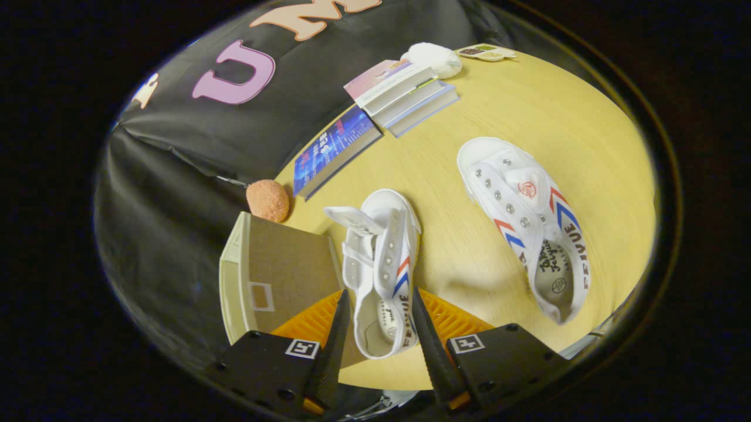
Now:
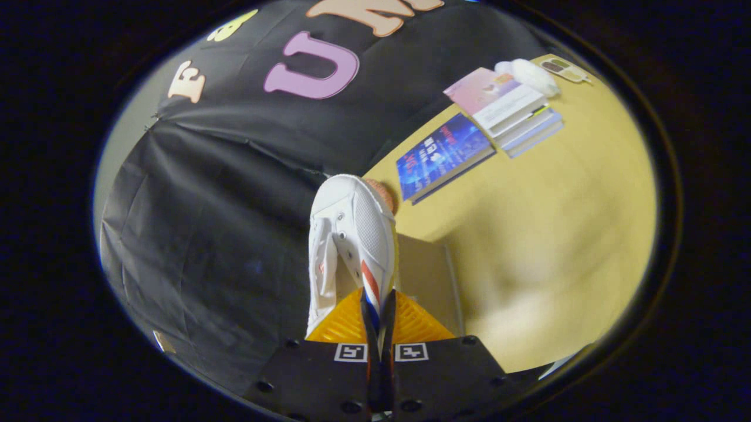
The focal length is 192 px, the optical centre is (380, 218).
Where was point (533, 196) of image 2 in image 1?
[418, 171]
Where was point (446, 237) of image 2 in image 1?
[330, 228]
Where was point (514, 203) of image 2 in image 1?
[396, 182]
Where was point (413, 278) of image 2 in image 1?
[263, 264]
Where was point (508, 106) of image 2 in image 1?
[392, 84]
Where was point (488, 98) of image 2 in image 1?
[375, 82]
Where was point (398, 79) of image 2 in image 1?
[307, 80]
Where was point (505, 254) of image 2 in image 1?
hidden
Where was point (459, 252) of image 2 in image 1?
[339, 241]
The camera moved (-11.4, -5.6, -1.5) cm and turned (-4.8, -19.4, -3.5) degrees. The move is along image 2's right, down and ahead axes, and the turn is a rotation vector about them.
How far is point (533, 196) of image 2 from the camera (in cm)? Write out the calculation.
Same point in image 1: (418, 171)
Lens distortion: too large to triangulate
Estimated depth: about 25.7 cm
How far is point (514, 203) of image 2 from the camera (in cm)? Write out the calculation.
Same point in image 1: (396, 182)
Lens distortion: too large to triangulate
Estimated depth: about 28.8 cm
